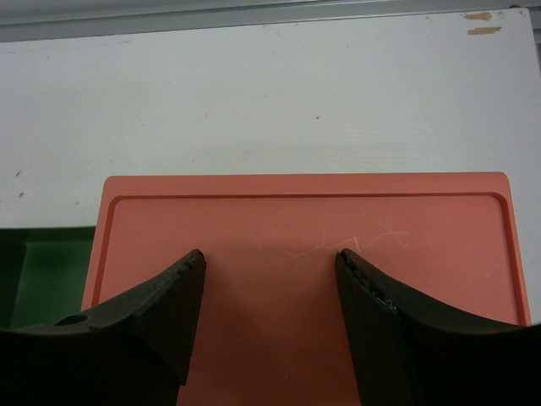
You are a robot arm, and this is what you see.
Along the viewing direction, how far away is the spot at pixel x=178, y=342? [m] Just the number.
0.104
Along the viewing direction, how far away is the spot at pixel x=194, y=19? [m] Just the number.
0.386
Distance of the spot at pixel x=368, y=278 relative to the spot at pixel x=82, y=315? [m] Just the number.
0.081
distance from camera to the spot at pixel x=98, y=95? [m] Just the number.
0.376
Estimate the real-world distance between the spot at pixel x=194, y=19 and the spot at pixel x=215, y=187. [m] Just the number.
0.314
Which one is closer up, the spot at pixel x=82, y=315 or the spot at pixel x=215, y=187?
spot at pixel x=82, y=315
